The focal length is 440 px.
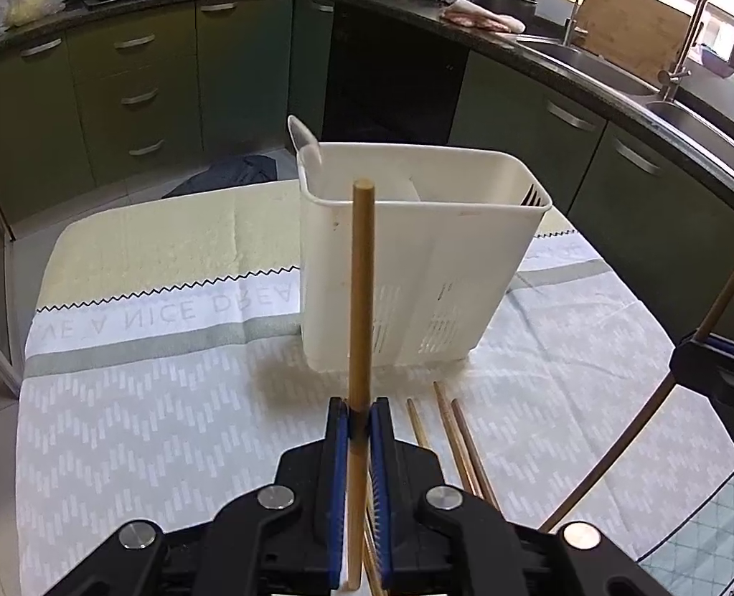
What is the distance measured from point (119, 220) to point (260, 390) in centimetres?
26.9

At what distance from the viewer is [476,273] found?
0.890 ft

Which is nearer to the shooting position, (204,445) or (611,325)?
(204,445)

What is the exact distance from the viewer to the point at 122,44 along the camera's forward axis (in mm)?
1155

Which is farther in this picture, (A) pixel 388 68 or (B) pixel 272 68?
(B) pixel 272 68

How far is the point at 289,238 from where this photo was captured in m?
0.430

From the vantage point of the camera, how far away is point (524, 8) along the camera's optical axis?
3.542ft

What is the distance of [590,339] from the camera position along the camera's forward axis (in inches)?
15.33

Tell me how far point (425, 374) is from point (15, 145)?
5.284 feet

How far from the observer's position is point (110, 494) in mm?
238

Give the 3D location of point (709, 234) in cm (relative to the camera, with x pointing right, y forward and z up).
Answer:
(66.5, 66.2, 12.6)

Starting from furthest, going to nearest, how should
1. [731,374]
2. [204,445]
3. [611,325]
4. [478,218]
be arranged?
[611,325] → [204,445] → [478,218] → [731,374]

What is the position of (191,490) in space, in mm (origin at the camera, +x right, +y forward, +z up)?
(-114, 253, -126)

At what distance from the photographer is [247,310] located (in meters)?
0.363

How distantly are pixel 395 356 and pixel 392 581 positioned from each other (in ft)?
0.866

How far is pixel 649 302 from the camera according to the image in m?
0.831

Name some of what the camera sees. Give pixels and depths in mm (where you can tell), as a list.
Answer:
- grey-and-white patterned cloth [159,422]: 282 mm
- sink [697,128]: 866 mm
- light wooden chopstick [361,292]: 113 mm
- white plastic utensil caddy [417,264]: 254 mm
- spoon [299,133]

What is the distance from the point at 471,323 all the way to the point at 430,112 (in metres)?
1.021
